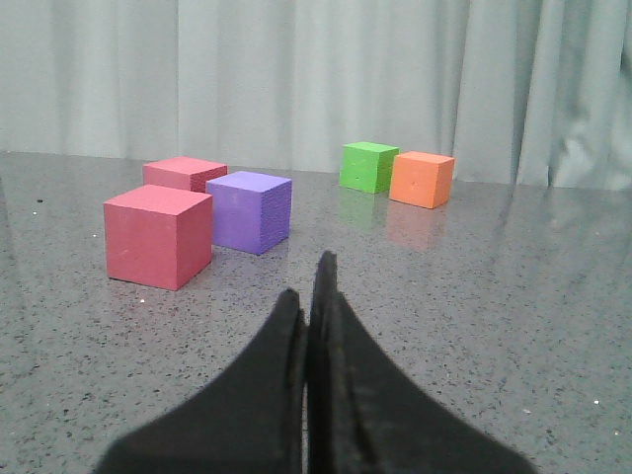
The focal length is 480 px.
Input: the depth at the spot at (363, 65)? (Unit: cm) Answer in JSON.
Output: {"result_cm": 73.6}
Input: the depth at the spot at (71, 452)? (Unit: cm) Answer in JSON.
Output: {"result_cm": 21.5}
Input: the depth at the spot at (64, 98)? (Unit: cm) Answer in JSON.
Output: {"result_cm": 75.1}
